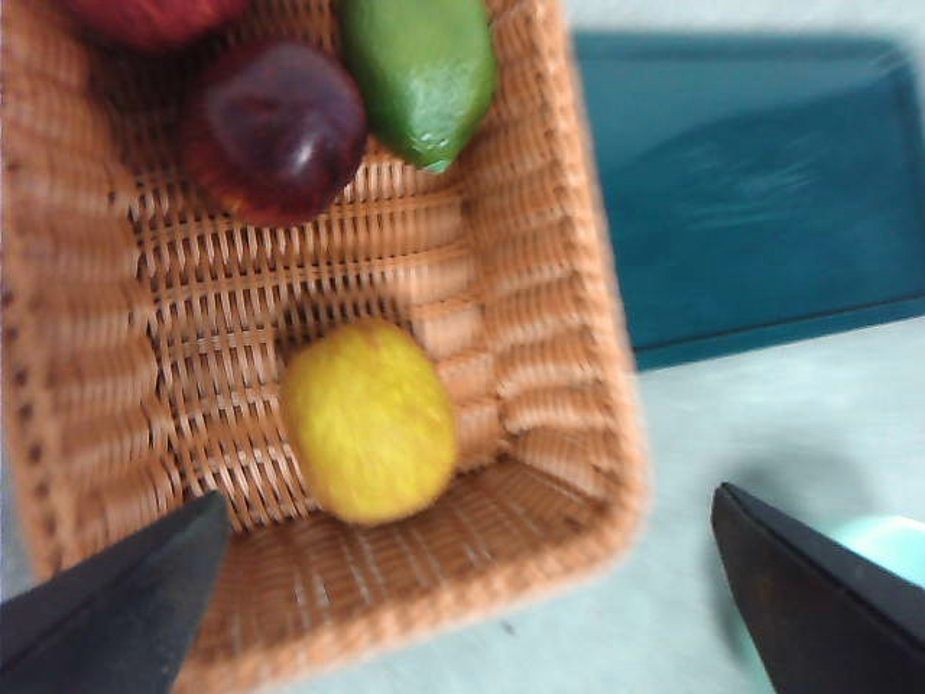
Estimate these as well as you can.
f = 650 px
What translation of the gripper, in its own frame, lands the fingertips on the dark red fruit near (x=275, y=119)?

Left 63 mm, up 66 mm and forward 112 mm

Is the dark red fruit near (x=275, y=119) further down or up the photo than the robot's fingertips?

Up

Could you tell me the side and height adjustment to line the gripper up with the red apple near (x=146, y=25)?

Left 105 mm and up 94 mm

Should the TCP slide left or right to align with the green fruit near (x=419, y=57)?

Left

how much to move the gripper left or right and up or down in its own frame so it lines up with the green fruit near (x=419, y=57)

Left 20 mm and up 85 mm

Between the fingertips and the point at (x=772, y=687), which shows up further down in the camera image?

The point at (x=772, y=687)

